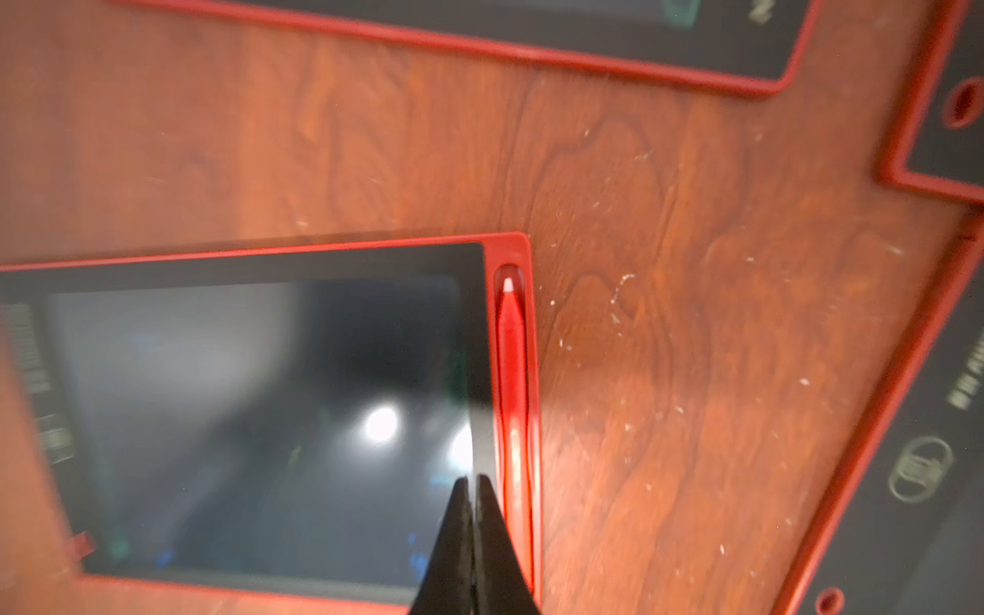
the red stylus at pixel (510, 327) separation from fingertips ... 48mm
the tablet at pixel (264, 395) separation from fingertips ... 93mm
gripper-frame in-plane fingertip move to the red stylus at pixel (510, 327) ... 9mm to the right, then 31mm up
